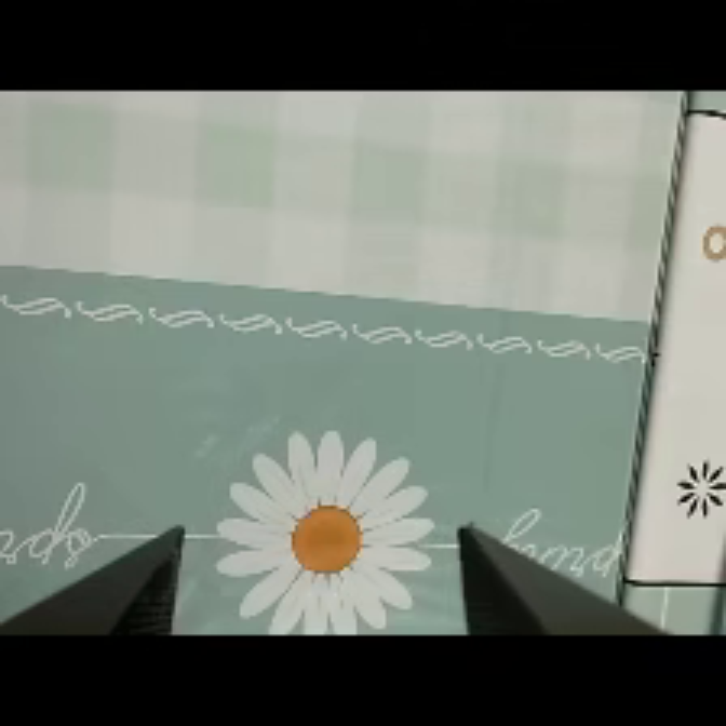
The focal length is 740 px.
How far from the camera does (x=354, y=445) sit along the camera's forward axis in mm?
415

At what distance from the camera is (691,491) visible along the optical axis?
458 mm

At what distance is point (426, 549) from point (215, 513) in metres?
0.123

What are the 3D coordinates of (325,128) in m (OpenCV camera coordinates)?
(0.006, -0.146, 0.390)

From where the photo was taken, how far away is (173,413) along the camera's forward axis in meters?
0.394

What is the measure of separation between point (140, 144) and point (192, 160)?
2.6 centimetres

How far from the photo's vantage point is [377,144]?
39.6cm

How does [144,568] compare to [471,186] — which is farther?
[471,186]

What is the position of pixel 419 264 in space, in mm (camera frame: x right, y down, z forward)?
(58, -78, 409)

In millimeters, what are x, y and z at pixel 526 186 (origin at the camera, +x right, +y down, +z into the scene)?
(118, -122, 415)

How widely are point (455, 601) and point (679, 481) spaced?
15.7 centimetres

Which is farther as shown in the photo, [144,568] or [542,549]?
[542,549]

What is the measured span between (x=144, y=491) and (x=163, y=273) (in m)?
0.115

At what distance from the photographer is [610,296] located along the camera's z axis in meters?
0.433

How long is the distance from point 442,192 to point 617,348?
0.140 m

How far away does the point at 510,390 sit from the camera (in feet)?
1.406

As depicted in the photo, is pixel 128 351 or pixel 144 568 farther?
pixel 128 351

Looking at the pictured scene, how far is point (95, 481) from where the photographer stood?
39.0 cm

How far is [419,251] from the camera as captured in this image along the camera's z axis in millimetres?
408

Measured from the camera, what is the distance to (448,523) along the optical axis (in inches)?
16.95
